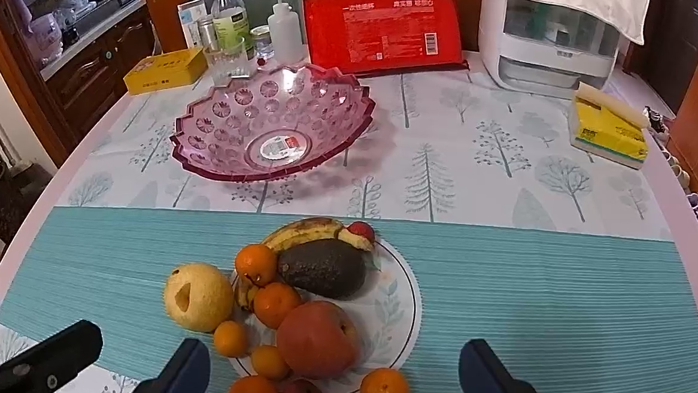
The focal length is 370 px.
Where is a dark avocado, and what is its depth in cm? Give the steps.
Location: (324, 266)
Opposite edges: (278, 268), (365, 268)
Span in the image = 365 - 278 = 87 px
True span: about 8.1 cm
Distance from the camera = focal length * true span / span in the image = 370 * 8.1 / 87 = 34.4 cm
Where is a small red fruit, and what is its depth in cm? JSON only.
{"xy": [361, 229], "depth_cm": 37.5}
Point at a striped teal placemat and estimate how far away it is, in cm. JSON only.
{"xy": [590, 318], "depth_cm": 31.8}
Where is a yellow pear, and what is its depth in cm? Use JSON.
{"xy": [198, 294], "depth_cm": 31.8}
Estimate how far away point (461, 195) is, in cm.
43.4
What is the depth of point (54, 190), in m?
0.531
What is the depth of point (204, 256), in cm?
41.0
